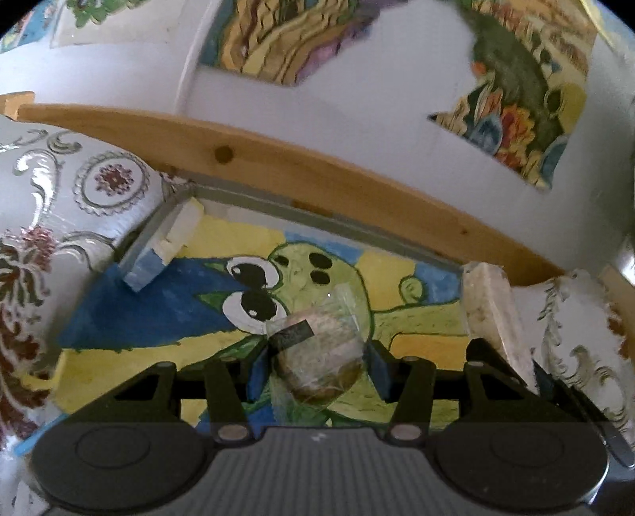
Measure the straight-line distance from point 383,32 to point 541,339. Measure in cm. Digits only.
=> 39.9
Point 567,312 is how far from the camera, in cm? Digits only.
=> 25.4
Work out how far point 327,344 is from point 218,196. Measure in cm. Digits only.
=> 22.2
